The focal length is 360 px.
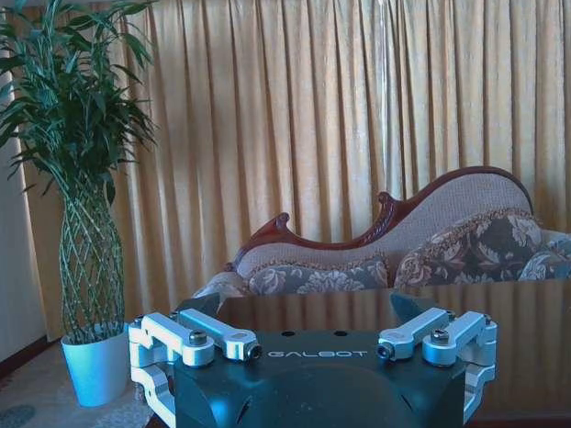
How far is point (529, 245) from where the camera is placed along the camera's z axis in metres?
1.648

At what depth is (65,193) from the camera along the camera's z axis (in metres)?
1.815

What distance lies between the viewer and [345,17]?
2.395 metres

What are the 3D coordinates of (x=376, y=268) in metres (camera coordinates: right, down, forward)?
(0.447, 0.267, 1.761)

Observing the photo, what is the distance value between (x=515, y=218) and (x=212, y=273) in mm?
1875

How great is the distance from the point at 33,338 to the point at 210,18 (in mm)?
2500

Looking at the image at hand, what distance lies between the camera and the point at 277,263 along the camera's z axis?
1.784 meters

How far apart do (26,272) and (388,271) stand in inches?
94.13

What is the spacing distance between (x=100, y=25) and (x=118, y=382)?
6.029 feet

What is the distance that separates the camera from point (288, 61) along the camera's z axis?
95.65 inches

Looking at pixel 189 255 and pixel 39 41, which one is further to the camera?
pixel 189 255

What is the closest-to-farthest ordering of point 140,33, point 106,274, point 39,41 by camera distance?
point 39,41 → point 106,274 → point 140,33

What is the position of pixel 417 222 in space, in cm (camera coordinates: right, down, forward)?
(70.6, 4.7, 192.9)

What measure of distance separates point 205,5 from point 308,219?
159.3cm

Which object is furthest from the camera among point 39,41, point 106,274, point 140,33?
point 140,33

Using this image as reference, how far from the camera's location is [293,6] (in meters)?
2.400

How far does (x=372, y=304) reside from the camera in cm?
72.8

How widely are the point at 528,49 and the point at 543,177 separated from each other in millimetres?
877

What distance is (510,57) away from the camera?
2417 mm

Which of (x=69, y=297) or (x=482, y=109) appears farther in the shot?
(x=482, y=109)

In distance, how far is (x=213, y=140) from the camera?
2.491 meters

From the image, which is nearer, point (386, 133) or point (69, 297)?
point (69, 297)

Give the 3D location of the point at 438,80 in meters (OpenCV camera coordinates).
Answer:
(1.042, -0.910, 2.447)
